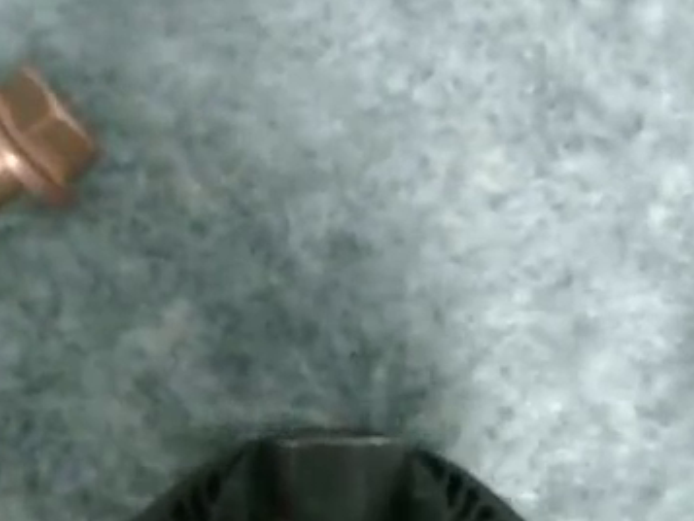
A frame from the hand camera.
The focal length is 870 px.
In this image, the depth of the spot at x=247, y=401 is roughly 11.9 cm.
Relative to the camera, the spot at x=150, y=360 sits at a depth of 11.9 cm.
The distance separating the spot at x=521, y=88 and the spot at x=570, y=518 is roughly 6.1 cm.
From the spot at x=205, y=486 to the spot at x=247, y=401 it is 1.4 cm.
The 3D distance between the spot at x=191, y=366 and the spot at x=572, y=63 comes to 6.9 cm.
Measured from the camera, the spot at x=191, y=366 is 11.9 cm away.
